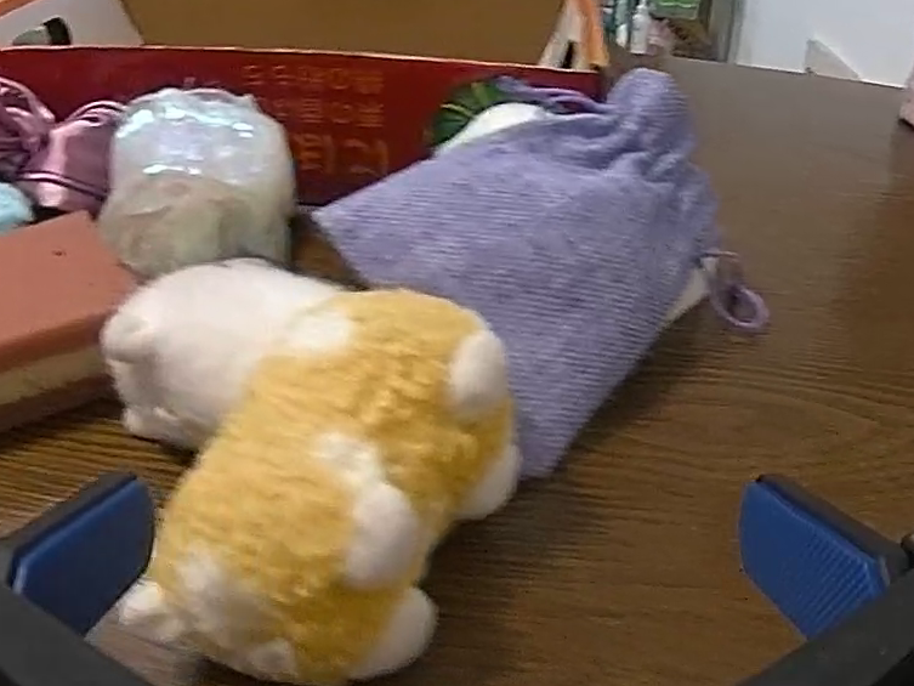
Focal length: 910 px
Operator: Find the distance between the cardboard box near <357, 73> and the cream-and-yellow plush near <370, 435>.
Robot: 8.1 in
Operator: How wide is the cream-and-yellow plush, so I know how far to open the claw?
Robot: 2.0 in
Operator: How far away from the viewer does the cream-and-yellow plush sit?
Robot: 7.3 in
